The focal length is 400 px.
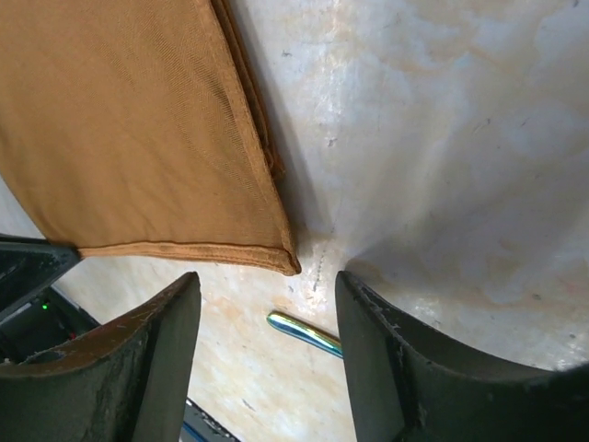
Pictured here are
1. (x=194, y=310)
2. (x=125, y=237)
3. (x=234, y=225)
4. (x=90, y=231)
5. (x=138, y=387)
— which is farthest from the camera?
(x=90, y=231)

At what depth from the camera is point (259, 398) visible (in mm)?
260

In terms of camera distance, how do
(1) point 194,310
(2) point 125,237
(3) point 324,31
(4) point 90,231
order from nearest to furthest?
1. (3) point 324,31
2. (1) point 194,310
3. (2) point 125,237
4. (4) point 90,231

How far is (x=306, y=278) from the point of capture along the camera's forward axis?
16.4cm

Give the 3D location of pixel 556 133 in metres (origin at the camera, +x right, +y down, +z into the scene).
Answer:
(0.056, -0.019, 0.087)

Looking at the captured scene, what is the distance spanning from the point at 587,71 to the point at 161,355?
0.108 m

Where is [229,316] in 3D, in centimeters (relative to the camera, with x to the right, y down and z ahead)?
(-3.7, 5.4, 22.5)

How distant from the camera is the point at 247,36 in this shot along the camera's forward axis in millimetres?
120

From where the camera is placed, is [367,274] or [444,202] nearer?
[444,202]

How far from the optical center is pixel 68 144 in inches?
8.43

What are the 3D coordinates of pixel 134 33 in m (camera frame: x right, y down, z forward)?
(-0.057, -0.067, 0.140)

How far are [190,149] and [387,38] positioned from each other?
0.088 m

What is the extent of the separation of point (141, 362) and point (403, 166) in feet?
0.270

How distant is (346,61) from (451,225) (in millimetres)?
53

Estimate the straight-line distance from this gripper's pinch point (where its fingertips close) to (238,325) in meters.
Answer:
0.087

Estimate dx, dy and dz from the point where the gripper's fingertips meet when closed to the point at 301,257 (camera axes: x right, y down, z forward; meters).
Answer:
(0.012, -0.007, 0.011)

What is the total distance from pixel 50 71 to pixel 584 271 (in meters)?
0.227

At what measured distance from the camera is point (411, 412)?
7.0 cm

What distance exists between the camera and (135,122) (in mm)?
167

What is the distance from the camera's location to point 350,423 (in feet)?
0.672

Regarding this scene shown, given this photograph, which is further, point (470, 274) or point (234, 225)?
point (234, 225)

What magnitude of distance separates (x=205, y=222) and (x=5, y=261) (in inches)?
7.68

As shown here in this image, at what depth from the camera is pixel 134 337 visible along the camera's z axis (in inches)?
3.27

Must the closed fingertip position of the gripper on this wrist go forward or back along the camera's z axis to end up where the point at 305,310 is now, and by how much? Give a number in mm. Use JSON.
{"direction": "forward", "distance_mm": 28}

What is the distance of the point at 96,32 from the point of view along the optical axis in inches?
6.03

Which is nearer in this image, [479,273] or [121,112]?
[479,273]

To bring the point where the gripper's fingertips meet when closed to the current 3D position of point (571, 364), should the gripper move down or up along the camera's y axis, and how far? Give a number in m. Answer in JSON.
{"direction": "down", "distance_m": 0.018}
